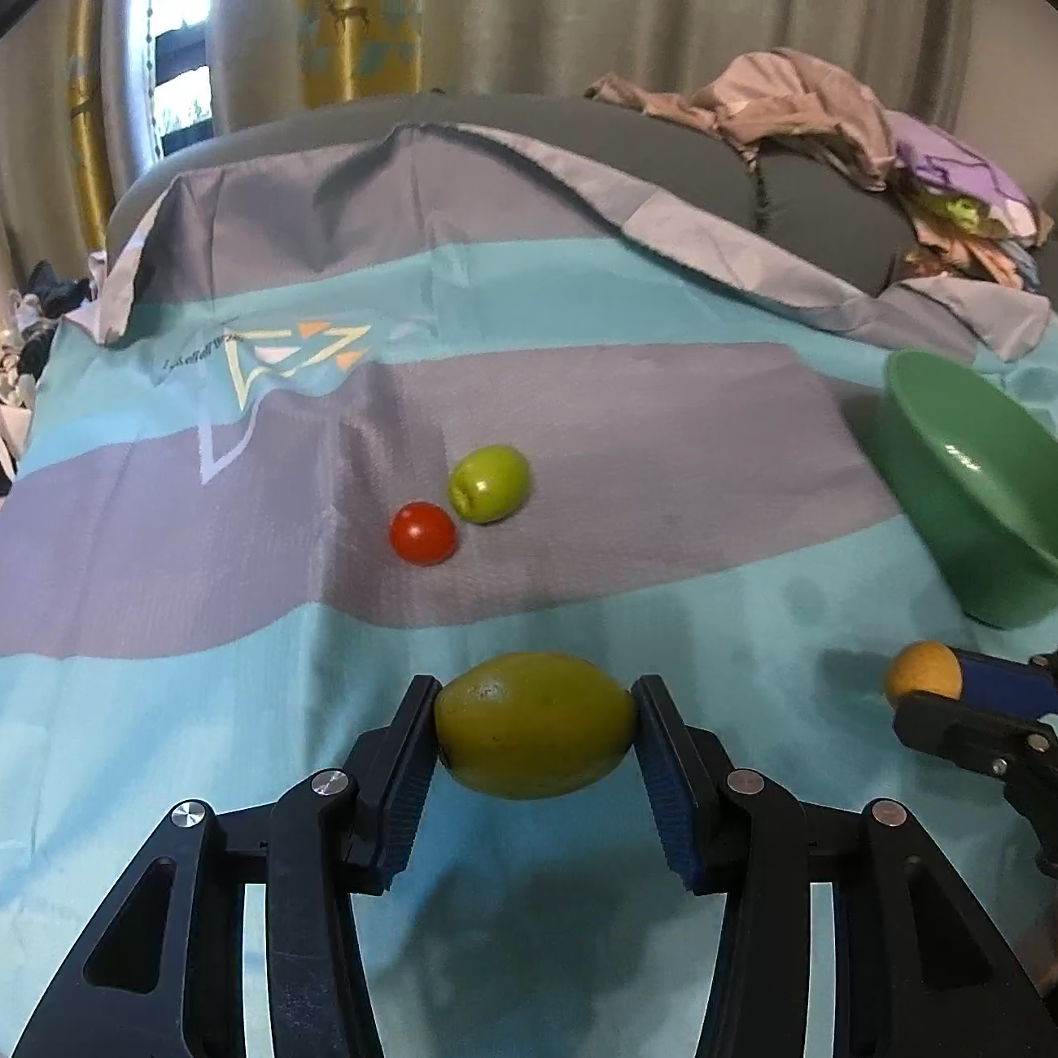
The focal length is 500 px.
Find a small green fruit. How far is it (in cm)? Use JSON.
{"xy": [492, 479], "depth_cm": 21.9}
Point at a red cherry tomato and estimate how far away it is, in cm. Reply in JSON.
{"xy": [424, 538], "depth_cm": 20.5}
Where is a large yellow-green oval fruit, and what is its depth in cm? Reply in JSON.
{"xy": [524, 725], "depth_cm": 9.5}
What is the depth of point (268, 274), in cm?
39.2
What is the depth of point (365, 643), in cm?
17.6
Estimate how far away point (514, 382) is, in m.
0.275
